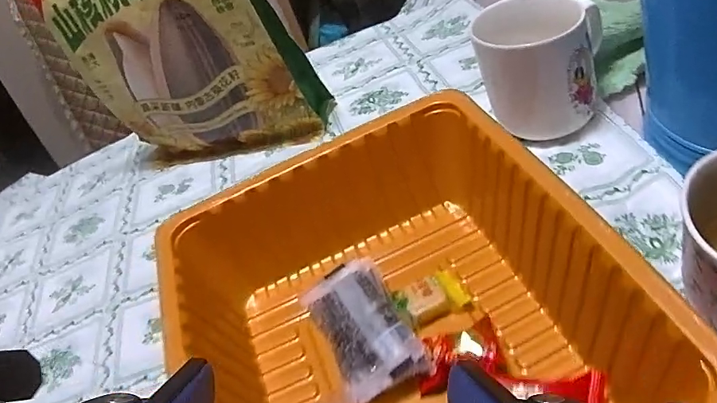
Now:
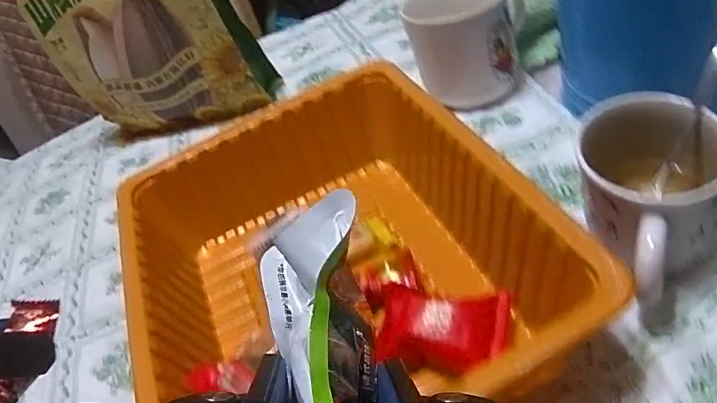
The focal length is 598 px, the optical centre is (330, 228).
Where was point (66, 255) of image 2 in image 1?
[99, 292]
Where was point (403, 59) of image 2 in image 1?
[467, 81]
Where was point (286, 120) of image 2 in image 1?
[344, 155]
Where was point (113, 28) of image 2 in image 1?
[149, 44]
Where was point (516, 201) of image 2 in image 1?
[618, 272]
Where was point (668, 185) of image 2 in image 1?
out of view
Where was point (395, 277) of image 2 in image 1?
[473, 347]
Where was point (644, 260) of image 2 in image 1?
out of view
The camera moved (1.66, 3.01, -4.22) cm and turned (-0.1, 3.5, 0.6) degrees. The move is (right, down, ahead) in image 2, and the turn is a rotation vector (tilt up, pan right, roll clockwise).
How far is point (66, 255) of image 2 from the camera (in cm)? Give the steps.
Same point in image 1: (99, 292)
Lens distortion: too large to triangulate
Depth ≈ 48.5 cm
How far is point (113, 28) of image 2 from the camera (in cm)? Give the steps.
Same point in image 1: (149, 44)
Lens distortion: too large to triangulate
Depth ≈ 49.1 cm
